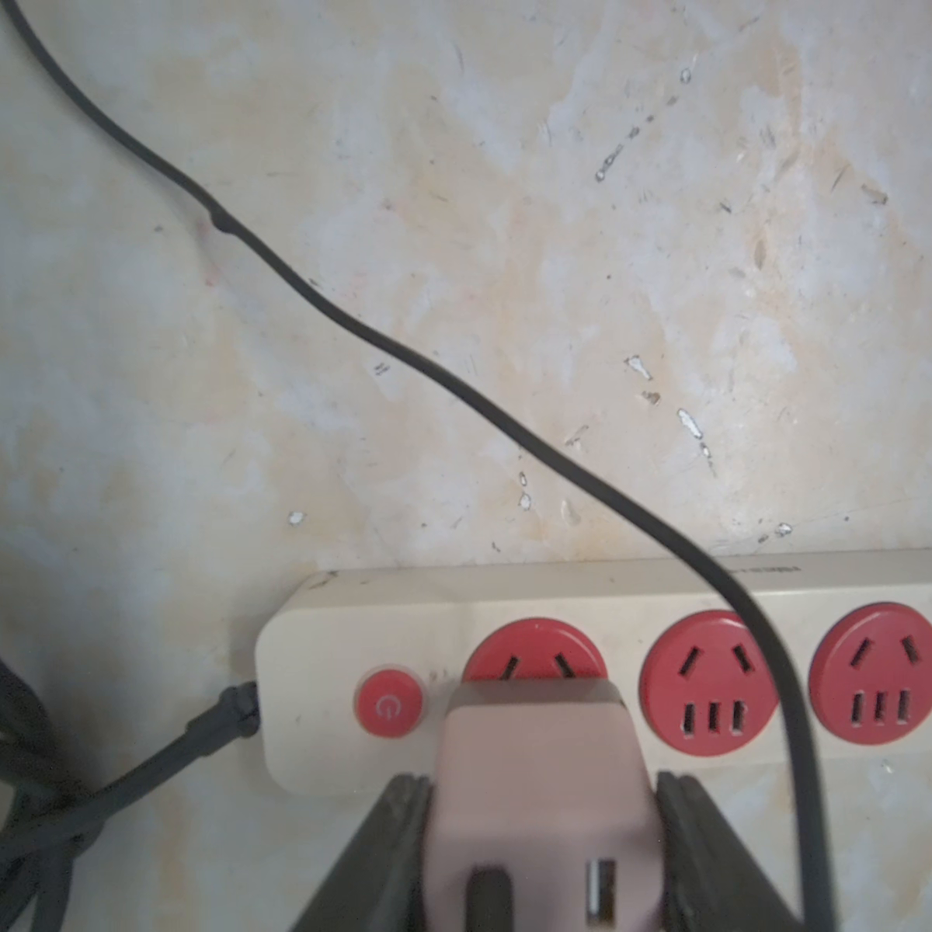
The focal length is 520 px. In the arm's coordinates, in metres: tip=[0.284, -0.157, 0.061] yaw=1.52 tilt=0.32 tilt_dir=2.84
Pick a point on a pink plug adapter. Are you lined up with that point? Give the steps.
Pink plug adapter: pixel (540, 776)
Where the gripper would land: (525, 785)
Offset right in the picture ≈ 0.002 m
Offset up in the picture ≈ 0.009 m
Picture right, in the arm's axes = (cos(yaw), sin(yaw)) = (cos(1.52), sin(1.52)) = (0.051, 0.999)
Picture up, in the arm's axes = (-sin(yaw), cos(yaw)) = (-0.999, 0.051)
Move = offset right * picture right + offset up * picture up = 0.002 * (0.051, 0.999) + 0.009 * (-0.999, 0.051) = (-0.009, 0.002) m
Target = tip + move = (0.284, -0.157) + (-0.009, 0.002) = (0.275, -0.155) m
Length of the move = sqrt((-0.009)^2 + 0.002^2) = 0.009 m
Lined up (within 0.02 m)? 0.009 < 0.02, so yes
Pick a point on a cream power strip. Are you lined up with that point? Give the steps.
Cream power strip: pixel (892, 585)
Where the gripper would land: (525, 785)
Offset right in the picture ≈ 0.093 m
Offset up in the picture ≈ 0.023 m
Picture right, in the arm's axes = (cos(yaw), sin(yaw)) = (cos(1.52), sin(1.52)) = (0.051, 0.999)
Picture up, in the arm's axes = (-sin(yaw), cos(yaw)) = (-0.999, 0.051)
Move = offset right * picture right + offset up * picture up = 0.093 * (0.051, 0.999) + 0.023 * (-0.999, 0.051) = (-0.018, 0.094) m
Target = tip + move = (0.284, -0.157) + (-0.018, 0.094) = (0.266, -0.063) m
Length of the move = sqrt((-0.018)^2 + 0.094^2) = 0.096 m
Lined up (within 0.02 m)? 0.096 >= 0.02, so no
